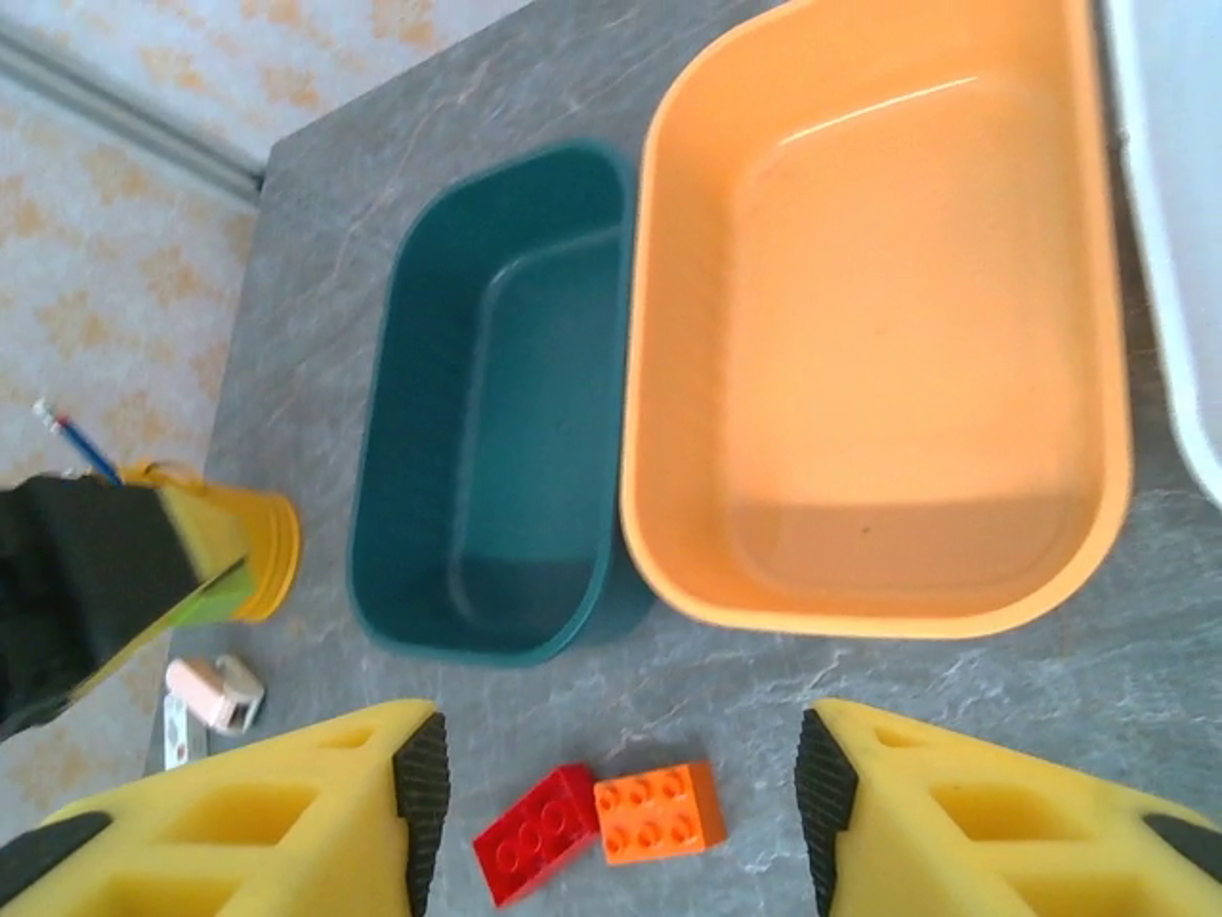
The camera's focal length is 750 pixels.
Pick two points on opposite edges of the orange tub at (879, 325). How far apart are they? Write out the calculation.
Real size ≈ 16.6 cm
Edges: (631, 319), (1121, 319)
Apparent size = 1121 - 631 = 490 px
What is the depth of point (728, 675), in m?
0.315
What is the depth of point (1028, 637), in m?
0.256
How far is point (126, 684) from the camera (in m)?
0.627
